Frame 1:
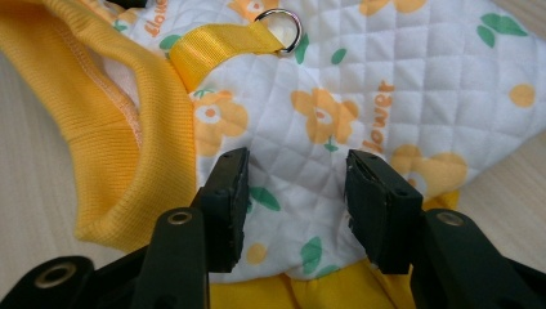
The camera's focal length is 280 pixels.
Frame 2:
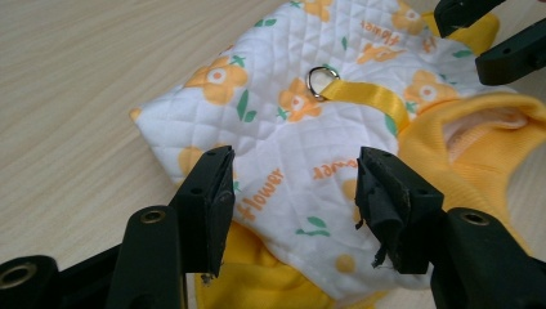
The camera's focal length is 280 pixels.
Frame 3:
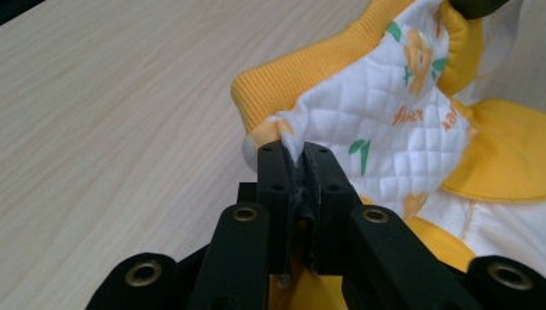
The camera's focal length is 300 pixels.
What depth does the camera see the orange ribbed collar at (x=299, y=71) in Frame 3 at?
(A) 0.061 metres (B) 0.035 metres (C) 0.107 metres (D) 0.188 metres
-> (C) 0.107 metres
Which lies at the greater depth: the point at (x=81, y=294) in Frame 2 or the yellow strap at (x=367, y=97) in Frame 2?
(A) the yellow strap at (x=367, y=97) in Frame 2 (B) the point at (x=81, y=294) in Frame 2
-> (A) the yellow strap at (x=367, y=97) in Frame 2
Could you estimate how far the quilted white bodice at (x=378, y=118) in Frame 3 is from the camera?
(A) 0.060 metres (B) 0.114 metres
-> (B) 0.114 metres
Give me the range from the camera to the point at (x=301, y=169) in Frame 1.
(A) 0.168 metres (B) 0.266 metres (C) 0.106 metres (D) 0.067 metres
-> (C) 0.106 metres
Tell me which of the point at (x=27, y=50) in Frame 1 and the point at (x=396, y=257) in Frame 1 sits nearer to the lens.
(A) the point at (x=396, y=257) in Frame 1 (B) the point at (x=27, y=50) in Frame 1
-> (A) the point at (x=396, y=257) in Frame 1
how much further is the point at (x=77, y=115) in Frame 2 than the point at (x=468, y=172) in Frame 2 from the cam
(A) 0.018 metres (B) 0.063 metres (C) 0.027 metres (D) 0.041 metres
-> (D) 0.041 metres
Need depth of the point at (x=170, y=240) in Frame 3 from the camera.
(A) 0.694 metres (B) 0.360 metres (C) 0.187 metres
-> (C) 0.187 metres
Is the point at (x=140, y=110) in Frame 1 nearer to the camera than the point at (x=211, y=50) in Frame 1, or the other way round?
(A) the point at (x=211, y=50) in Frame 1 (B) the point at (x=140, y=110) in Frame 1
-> (B) the point at (x=140, y=110) in Frame 1
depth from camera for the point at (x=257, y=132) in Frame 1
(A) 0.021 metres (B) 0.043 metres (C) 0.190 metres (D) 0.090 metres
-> (D) 0.090 metres
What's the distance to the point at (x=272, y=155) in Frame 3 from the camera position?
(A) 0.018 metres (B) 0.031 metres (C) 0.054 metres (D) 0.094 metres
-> (D) 0.094 metres
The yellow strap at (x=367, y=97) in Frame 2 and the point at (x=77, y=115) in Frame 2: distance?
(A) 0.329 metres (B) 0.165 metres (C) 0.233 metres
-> (B) 0.165 metres
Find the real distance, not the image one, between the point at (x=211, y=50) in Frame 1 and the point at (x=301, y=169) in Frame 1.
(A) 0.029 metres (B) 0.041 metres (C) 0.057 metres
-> (C) 0.057 metres
